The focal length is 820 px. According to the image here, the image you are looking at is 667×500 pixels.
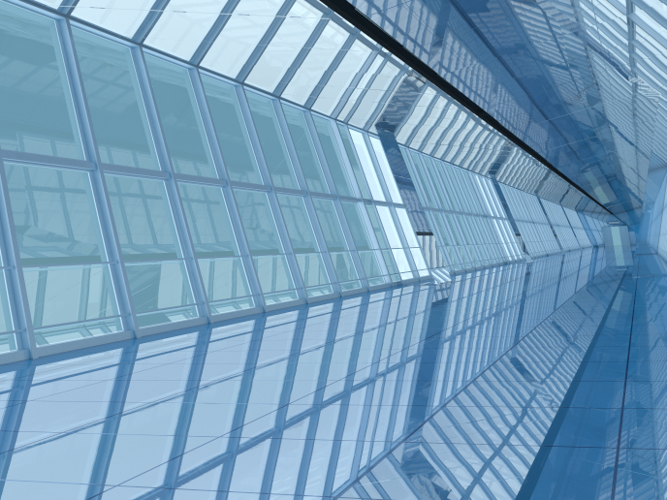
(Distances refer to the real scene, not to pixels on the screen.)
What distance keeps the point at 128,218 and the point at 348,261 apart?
10717mm

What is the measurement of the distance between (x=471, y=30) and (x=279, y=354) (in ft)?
17.0

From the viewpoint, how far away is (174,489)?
3861 mm

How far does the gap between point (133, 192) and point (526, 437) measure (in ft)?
122

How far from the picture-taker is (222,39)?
471 inches

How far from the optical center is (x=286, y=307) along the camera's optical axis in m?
15.9

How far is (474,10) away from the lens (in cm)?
1015

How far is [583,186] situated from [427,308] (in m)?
33.7

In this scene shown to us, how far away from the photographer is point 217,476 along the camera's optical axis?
4049mm

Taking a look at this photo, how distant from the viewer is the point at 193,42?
41.2 feet

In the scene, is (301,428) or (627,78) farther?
(627,78)

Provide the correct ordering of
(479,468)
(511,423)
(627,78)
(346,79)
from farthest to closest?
(627,78)
(346,79)
(511,423)
(479,468)

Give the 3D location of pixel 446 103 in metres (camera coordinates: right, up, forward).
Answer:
(2.25, 2.83, 16.24)

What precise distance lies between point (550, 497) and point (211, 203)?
34.8 meters

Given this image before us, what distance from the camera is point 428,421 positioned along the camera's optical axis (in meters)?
5.03

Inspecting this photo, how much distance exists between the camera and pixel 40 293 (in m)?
42.8

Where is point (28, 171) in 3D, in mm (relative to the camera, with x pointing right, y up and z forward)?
(-16112, 4025, 43801)

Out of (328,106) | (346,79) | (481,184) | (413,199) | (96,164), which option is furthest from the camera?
(481,184)

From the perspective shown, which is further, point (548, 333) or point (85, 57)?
point (85, 57)

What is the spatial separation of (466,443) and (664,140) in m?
18.2

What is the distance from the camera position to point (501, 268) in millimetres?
33194

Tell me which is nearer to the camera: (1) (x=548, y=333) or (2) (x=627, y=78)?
(1) (x=548, y=333)

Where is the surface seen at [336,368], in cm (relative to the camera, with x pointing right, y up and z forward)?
(2, -91, 735)
